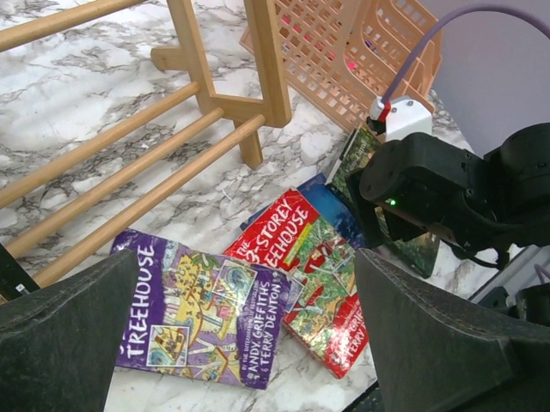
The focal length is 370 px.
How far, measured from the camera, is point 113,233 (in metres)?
0.320

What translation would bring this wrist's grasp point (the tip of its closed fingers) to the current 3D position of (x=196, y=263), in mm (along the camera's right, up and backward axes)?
(-73, -42, -249)

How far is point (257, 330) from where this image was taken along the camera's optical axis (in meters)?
0.405

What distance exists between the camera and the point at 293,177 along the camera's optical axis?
0.549 meters

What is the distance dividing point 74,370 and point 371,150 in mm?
555

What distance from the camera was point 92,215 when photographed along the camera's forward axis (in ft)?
1.323

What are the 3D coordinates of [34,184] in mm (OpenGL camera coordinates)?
(-233, 21, -351)

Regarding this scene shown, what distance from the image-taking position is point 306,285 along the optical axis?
0.440 meters

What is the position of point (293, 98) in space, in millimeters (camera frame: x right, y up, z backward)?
(30, 177, -613)

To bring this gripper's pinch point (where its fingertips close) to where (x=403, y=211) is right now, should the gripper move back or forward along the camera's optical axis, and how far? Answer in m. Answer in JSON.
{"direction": "forward", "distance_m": 0.164}

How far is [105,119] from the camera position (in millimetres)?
452

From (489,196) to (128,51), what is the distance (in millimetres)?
473

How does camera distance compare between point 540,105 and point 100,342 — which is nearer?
point 100,342

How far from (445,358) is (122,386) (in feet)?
1.194

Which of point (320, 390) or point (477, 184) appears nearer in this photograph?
point (477, 184)

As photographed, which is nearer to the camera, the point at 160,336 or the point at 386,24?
the point at 160,336

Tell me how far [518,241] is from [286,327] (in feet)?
0.817

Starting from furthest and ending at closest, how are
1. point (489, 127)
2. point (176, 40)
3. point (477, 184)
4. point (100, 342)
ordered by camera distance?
point (489, 127) → point (176, 40) → point (477, 184) → point (100, 342)

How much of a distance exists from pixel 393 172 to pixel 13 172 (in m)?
0.382

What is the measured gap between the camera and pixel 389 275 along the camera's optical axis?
0.369ft

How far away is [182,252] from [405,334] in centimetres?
32.6

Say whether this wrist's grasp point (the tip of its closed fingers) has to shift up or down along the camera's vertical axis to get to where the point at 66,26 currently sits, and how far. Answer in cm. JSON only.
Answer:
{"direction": "up", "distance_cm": 18.4}

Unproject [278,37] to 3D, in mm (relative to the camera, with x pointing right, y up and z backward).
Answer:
(4, 173, -383)

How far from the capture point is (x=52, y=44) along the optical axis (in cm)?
46.0

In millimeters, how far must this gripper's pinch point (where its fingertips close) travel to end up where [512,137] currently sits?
256

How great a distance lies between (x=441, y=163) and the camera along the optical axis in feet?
0.936

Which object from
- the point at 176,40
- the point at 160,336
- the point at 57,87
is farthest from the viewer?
the point at 176,40
